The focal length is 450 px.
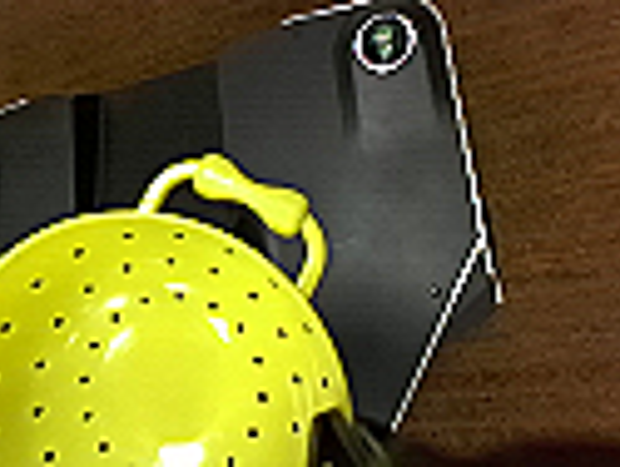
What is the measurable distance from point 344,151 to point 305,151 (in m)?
0.039

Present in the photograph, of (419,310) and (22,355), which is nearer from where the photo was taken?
(22,355)

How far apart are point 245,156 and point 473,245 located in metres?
0.229

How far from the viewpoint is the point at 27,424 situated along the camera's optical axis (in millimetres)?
136

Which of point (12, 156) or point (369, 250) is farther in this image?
point (12, 156)

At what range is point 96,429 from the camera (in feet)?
0.476

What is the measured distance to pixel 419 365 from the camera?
381mm

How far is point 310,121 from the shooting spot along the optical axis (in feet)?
1.429

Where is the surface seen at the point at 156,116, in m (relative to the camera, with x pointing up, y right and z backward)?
(0.144, -0.189, -0.540)

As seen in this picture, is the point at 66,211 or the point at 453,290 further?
the point at 66,211

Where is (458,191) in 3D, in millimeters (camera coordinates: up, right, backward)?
(37, 128, -396)

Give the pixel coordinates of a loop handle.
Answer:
[285, 211]

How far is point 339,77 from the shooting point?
0.431 m

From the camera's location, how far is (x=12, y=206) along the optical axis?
528 millimetres

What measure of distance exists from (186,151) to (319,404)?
0.431 m

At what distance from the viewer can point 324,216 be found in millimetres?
420

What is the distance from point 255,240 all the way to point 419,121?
0.186 m

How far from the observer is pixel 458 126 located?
401 mm
